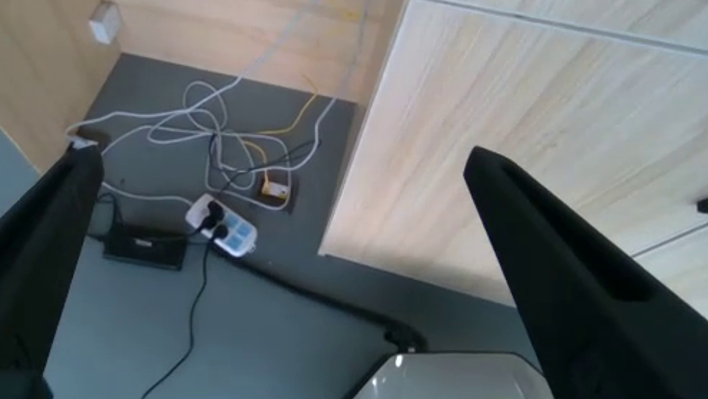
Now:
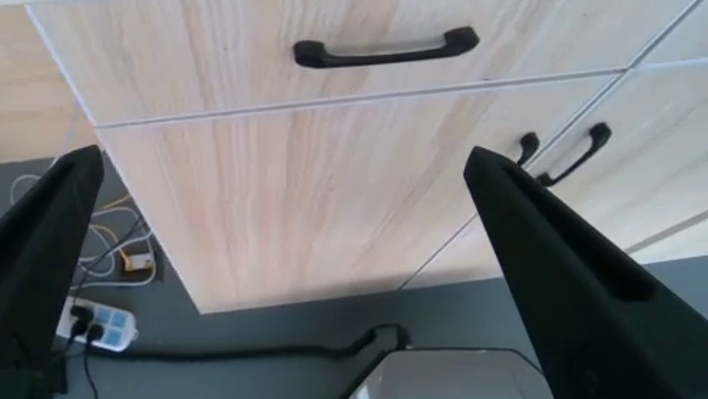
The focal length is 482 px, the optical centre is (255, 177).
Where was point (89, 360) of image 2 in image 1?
[209, 253]
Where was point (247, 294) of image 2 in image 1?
[378, 246]
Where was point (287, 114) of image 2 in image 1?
[583, 39]
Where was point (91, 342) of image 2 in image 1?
[214, 238]
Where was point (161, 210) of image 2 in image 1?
[390, 110]
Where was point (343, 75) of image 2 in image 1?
[671, 9]
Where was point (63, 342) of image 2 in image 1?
[191, 228]
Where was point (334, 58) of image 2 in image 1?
out of view
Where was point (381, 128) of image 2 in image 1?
[656, 88]
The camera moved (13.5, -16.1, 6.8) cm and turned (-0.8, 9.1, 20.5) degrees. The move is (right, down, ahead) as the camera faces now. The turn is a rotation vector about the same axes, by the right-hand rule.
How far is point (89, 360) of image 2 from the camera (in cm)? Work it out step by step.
Match in image 1: (209, 253)
Lens distortion: small
Corrected for the turn = (209, 253) rotated by (0.8, -9.1, -20.5) degrees = (161, 273)
Parallax in y = 273 - 360 = -87 px
Pixels from centre = 273 - 177 = 96 px
Depth = (focal length * move down - pixels from centre * move ahead) / parallax = (482 * (-16.1) - 96 * 6.8) / (-87) = (-7760.2 - 652.8) / (-87) = -8413 / (-87) = 96.7 cm
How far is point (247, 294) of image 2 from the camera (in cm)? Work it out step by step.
Match in image 1: (378, 246)
Lens distortion: small
Corrected for the turn = (378, 246) rotated by (0.8, -9.1, -20.5) degrees = (315, 205)
Parallax in y = 205 - 294 = -89 px
Pixels from centre = 205 - 177 = 28 px
Depth = (focal length * move down - pixels from centre * move ahead) / parallax = (482 * (-16.1) - 28 * 6.8) / (-89) = (-7760.2 - 190.4) / (-89) = -7950.6 / (-89) = 89.3 cm
